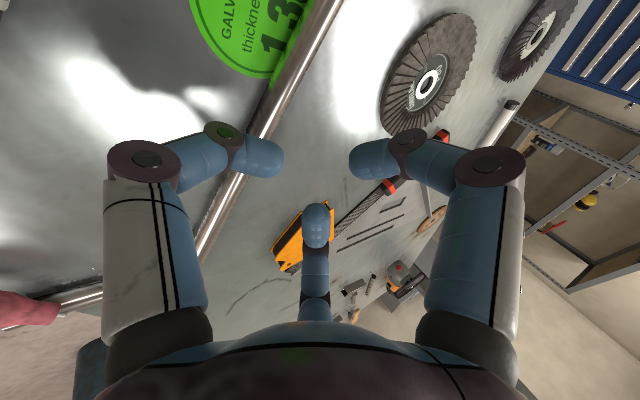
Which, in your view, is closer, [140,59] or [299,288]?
[140,59]

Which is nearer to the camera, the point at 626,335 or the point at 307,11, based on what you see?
the point at 307,11

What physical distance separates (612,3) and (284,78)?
190.5 cm

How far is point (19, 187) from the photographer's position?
0.360 feet

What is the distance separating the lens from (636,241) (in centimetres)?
175.1

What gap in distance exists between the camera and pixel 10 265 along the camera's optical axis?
13.1 centimetres

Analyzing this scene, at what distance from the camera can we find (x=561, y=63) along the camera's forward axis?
4.394 feet

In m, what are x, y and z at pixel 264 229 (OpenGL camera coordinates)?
(-0.058, -0.031, -0.238)

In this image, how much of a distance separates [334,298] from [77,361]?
79.97 inches

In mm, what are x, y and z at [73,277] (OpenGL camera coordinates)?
(-170, -54, -158)

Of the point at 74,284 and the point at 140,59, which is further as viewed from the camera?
the point at 74,284

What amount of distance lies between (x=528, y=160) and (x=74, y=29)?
114.16 inches

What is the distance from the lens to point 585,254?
2081 mm

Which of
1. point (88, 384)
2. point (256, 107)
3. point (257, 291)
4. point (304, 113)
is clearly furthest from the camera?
point (88, 384)

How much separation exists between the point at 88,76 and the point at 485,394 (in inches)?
6.34

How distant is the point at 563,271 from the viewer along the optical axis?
7.595 ft

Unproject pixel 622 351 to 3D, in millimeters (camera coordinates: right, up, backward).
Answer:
(2846, -1425, -2150)

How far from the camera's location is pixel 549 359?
7.062 ft

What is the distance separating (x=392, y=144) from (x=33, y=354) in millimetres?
2359

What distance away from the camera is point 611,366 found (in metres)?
2.092

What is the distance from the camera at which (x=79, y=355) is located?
1.525 meters

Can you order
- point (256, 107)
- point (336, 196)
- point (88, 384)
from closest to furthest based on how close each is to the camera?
point (256, 107) → point (336, 196) → point (88, 384)

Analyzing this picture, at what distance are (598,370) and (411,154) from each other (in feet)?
11.688
